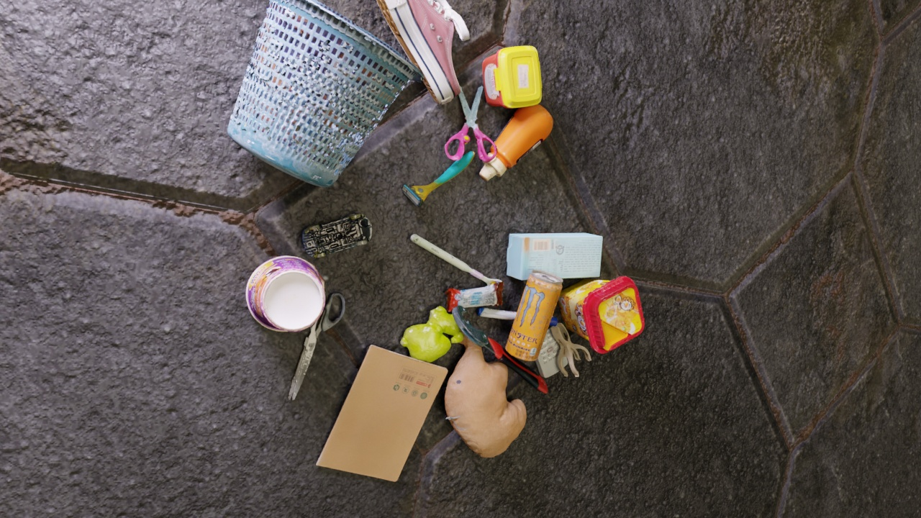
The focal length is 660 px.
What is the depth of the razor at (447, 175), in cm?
104.3
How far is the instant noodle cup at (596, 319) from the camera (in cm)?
116.9
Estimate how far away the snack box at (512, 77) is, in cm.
104.6
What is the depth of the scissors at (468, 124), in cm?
104.9
